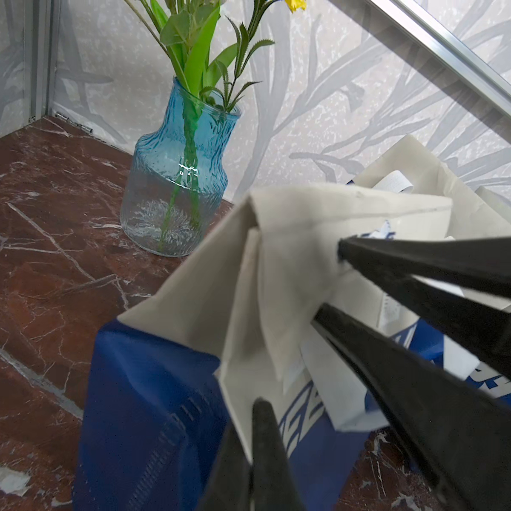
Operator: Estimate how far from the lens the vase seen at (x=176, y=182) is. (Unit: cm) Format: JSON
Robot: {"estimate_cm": 33.9}
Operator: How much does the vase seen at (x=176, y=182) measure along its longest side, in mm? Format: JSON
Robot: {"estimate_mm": 190}
